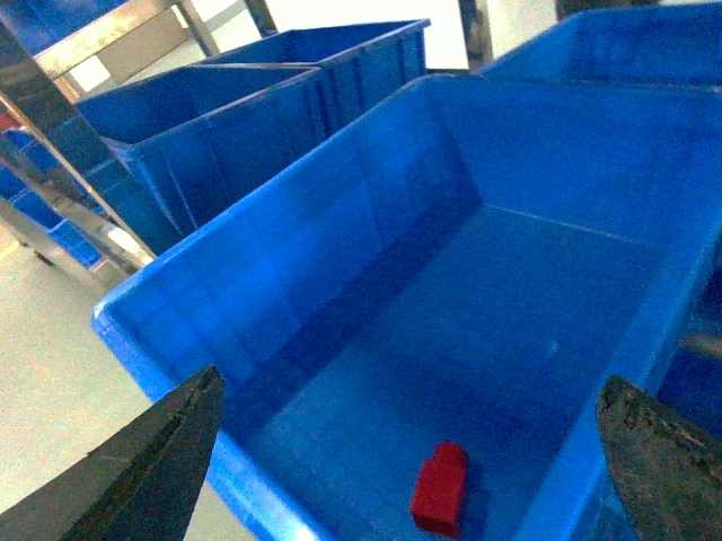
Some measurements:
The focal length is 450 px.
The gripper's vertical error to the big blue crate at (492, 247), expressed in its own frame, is 15.1 cm down.
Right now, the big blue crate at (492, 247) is 43.4 cm from the gripper tips.
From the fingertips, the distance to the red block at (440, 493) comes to 24.3 cm.
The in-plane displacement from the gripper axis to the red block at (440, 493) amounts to 3.9 cm right and 20.9 cm down.
